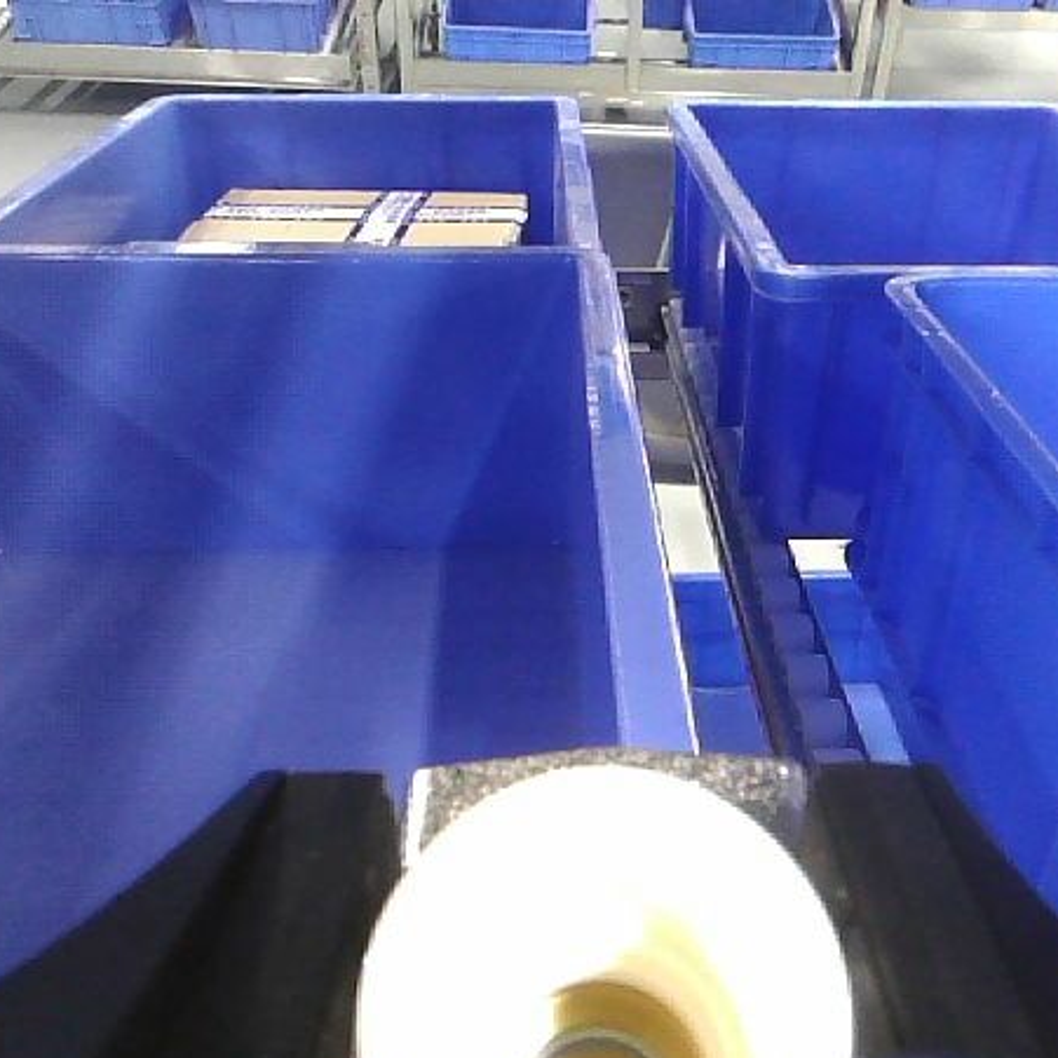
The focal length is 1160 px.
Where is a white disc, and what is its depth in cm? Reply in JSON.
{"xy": [587, 878], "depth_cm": 10.0}
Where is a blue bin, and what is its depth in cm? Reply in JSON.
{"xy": [174, 153], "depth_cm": 92.7}
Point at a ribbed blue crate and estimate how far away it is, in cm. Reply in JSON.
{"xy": [207, 517], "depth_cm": 63.0}
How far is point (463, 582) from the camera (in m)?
0.617
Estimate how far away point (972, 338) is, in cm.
59.7
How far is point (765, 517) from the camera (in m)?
0.691
